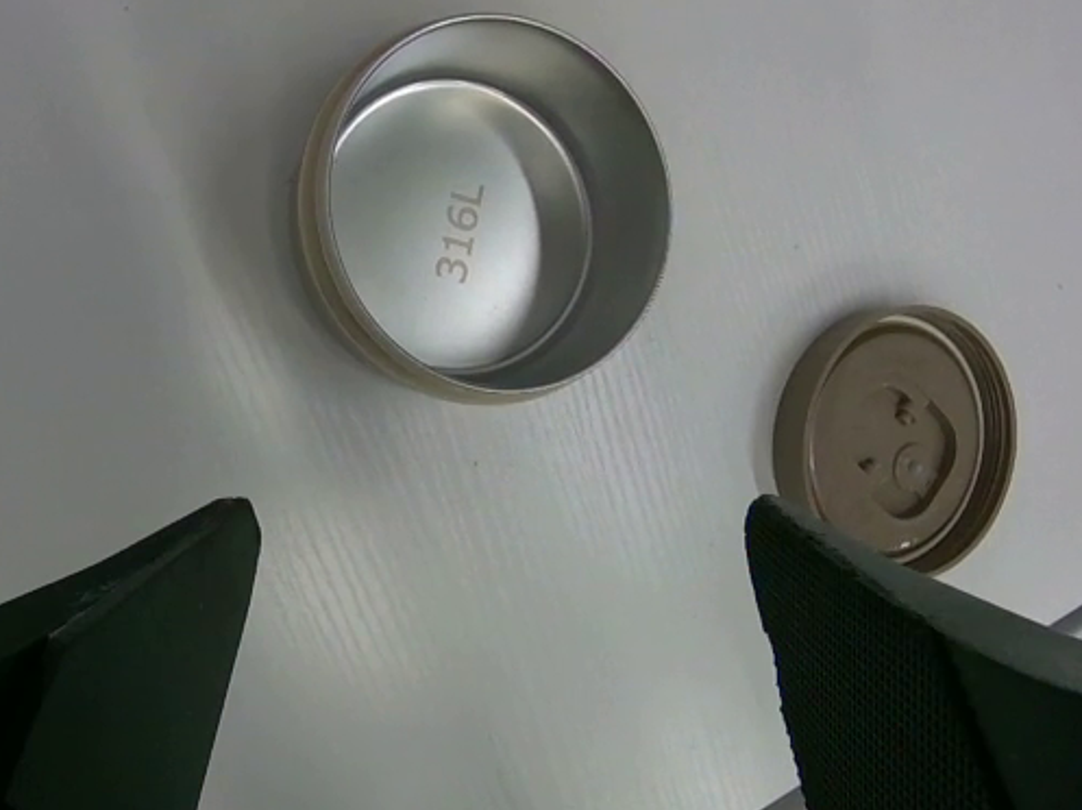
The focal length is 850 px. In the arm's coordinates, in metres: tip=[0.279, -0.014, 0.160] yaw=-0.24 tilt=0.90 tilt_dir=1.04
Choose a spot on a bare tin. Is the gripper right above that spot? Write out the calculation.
Bare tin: at (477, 214)
Spot straight below the gripper: (355, 460)
Offset right in the picture ≈ 0.042 m
Offset up in the picture ≈ 0.083 m
Picture right, in the arm's axes = (cos(yaw), sin(yaw)) = (cos(-0.24), sin(-0.24)) = (0.971, -0.238)
Picture up, in the arm's axes = (-sin(yaw), cos(yaw)) = (0.238, 0.971)
Move = offset right · picture right + offset up · picture up = 0.042 · (0.971, -0.238) + 0.083 · (0.238, 0.971) = (0.061, 0.071) m
Target = tip + move = (0.279, -0.014) + (0.061, 0.071) = (0.340, 0.057) m
Distance to move = √(0.061² + 0.071²) = 0.094 m
Lined up (within 0.02 m)? 0.094 ≥ 0.02, so no
